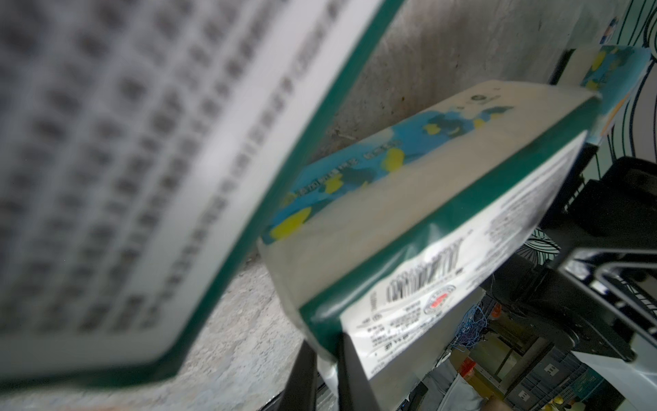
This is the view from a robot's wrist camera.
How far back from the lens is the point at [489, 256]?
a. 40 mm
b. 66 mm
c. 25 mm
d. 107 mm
d. 107 mm
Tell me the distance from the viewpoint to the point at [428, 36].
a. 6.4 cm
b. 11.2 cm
b. 11.2 cm
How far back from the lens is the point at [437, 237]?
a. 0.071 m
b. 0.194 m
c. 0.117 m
a. 0.071 m
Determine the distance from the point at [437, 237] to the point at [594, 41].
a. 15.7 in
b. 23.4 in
a. 15.7 in
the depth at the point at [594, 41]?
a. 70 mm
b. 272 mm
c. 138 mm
b. 272 mm
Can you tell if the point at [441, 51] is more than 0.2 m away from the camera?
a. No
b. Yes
a. No
